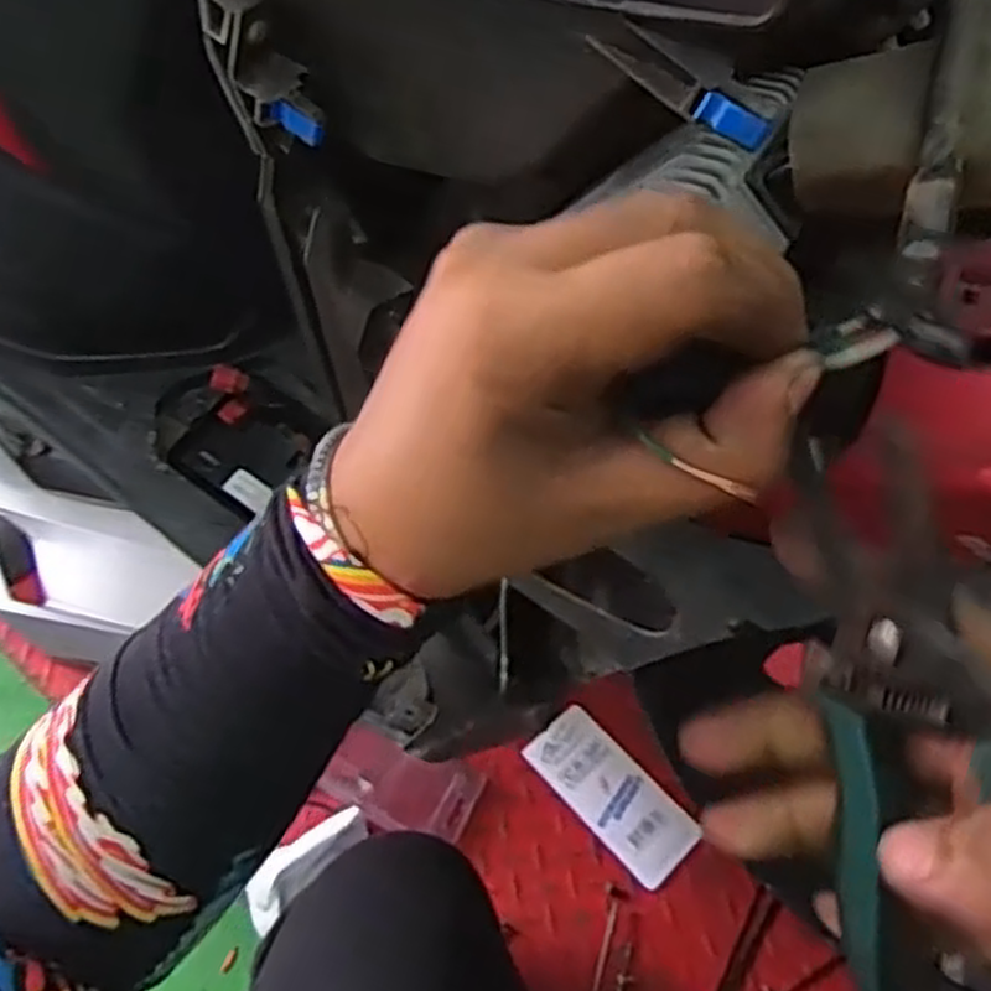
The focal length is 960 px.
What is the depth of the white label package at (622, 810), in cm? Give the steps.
Edges: (549, 725), (679, 865)
Physical span ≈ 16.4 cm
Span in the image = √((679 - 549)² + (865 - 725)²) = 191 px
Depth = focal length × physical span / span in the image = 960 × 16.4 / 191 = 82.4 cm
